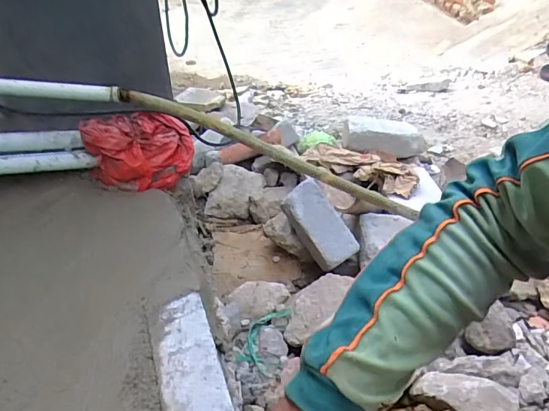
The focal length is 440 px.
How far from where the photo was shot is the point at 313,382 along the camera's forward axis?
0.990ft

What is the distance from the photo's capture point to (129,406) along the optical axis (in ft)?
1.564

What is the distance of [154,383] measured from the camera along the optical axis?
0.498 meters

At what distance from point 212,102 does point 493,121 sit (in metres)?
0.946

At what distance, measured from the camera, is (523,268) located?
0.348 metres

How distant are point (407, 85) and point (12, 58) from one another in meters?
1.681

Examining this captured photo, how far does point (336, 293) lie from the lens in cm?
72.5

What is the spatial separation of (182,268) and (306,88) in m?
1.659

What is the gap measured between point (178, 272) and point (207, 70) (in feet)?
6.300

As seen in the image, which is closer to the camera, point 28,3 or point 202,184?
point 28,3

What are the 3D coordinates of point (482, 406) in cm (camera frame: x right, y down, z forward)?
(27.0, 26.0, 57.1)

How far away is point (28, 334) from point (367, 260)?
52.4cm

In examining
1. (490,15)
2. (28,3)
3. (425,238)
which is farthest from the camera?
(490,15)

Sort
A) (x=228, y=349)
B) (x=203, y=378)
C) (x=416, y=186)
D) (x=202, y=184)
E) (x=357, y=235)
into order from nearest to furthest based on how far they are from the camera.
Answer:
(x=203, y=378) → (x=228, y=349) → (x=357, y=235) → (x=416, y=186) → (x=202, y=184)

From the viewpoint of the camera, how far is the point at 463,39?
7.735 feet

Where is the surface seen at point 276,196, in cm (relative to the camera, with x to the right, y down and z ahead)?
(0.4, -2.2, 104.1)

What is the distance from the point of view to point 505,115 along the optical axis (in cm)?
149.3

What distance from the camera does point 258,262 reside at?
85.2 centimetres

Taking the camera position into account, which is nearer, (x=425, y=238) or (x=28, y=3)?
(x=425, y=238)

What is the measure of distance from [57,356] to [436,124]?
127.4 centimetres

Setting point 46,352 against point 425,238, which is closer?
point 425,238

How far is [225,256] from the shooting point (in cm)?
86.0

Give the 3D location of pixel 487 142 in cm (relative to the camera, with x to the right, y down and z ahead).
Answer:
(63.9, -18.8, 132.3)
